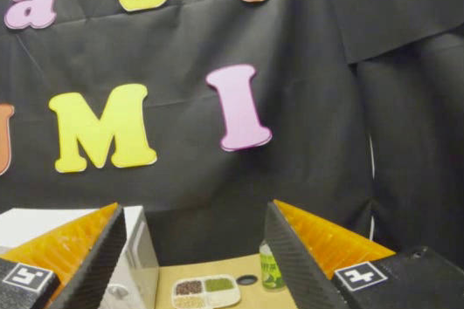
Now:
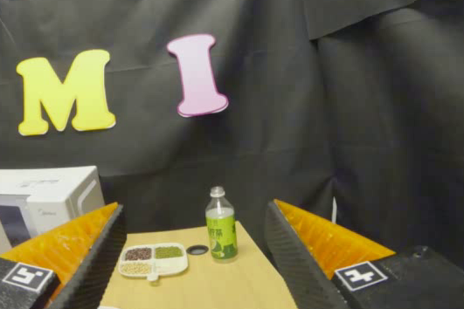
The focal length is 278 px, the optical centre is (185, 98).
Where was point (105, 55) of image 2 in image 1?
[142, 89]
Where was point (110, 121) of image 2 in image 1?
[151, 157]
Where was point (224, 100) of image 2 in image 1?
[267, 133]
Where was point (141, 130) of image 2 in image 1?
[184, 165]
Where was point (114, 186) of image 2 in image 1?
[158, 221]
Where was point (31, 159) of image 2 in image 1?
[72, 197]
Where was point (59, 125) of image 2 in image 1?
[98, 162]
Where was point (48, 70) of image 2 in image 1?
[83, 105]
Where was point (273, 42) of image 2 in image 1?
[312, 68]
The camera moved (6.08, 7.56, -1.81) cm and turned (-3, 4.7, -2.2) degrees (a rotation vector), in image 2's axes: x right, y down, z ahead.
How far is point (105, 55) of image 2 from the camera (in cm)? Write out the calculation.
Match in image 1: (142, 89)
Lens distortion: too large to triangulate
Depth by eye ~ 87.7 cm
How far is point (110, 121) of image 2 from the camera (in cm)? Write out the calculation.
Match in image 1: (151, 157)
Lens distortion: too large to triangulate
Depth by eye ~ 85.6 cm
